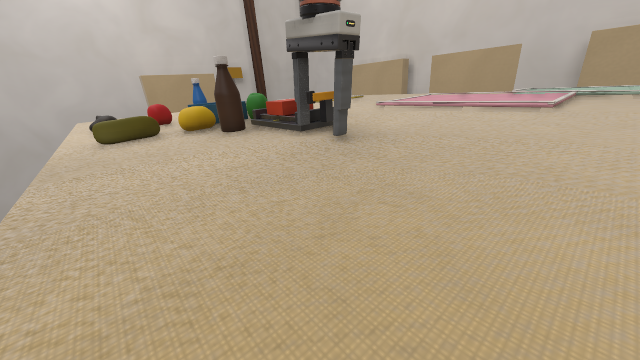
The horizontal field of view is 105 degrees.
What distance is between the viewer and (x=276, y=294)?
11.3 cm

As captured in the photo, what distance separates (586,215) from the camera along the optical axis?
0.156 metres

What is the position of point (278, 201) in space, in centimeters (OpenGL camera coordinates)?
(-3.4, -1.8, -20.6)

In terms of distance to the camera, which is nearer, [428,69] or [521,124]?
[521,124]

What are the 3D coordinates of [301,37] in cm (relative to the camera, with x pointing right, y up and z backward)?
(-3.0, 23.0, -40.2)

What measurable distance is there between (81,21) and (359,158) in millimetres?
2507

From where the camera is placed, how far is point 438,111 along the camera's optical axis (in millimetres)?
667

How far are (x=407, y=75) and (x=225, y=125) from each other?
1926 mm

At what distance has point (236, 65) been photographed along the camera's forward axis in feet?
8.234

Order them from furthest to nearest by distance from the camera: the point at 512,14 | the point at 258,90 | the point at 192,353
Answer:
the point at 258,90, the point at 512,14, the point at 192,353

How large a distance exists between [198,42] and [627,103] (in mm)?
2682

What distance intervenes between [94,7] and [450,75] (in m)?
2.620

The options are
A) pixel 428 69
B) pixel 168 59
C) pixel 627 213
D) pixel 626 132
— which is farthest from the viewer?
pixel 168 59

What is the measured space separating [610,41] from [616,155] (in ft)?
4.997

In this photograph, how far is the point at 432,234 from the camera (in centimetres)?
14.8

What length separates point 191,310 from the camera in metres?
0.108

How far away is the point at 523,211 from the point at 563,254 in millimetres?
46

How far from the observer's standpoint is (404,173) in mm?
247

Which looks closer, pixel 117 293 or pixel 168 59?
pixel 117 293

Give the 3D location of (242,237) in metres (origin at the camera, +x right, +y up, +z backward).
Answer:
(-0.050, -0.037, -0.159)

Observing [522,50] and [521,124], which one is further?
[522,50]

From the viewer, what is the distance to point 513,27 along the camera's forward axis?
1513 millimetres

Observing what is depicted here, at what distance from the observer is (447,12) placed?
174.9 cm
